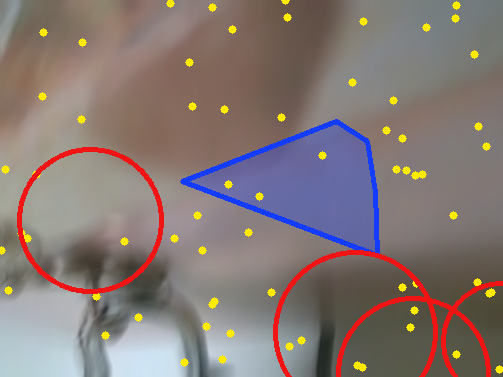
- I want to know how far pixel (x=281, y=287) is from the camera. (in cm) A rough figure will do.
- Pixel (x=281, y=287) is at a depth of 10 cm.
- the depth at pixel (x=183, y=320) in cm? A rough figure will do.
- The camera depth at pixel (x=183, y=320) is 10 cm.
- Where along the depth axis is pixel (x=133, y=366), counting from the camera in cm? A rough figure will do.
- Pixel (x=133, y=366) sits 17 cm from the camera.
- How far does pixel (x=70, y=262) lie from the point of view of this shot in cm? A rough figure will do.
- The photo places pixel (x=70, y=262) at a depth of 9 cm.
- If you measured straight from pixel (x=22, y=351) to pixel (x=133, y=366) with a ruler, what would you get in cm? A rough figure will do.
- The real-world distance between pixel (x=22, y=351) and pixel (x=133, y=366) is approximately 8 cm.
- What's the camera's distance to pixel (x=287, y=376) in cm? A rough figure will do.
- The z-distance from the camera to pixel (x=287, y=376) is 13 cm.
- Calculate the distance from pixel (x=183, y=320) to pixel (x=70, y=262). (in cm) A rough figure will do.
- Taking depth into account, pixel (x=183, y=320) and pixel (x=70, y=262) are 2 cm apart.
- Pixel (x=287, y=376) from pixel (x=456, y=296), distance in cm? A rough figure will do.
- From pixel (x=287, y=376) to pixel (x=456, y=296) it is 5 cm.
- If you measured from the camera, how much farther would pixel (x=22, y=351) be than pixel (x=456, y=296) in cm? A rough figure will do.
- Taking pixel (x=456, y=296) as the reference, pixel (x=22, y=351) is farther away by 13 cm.
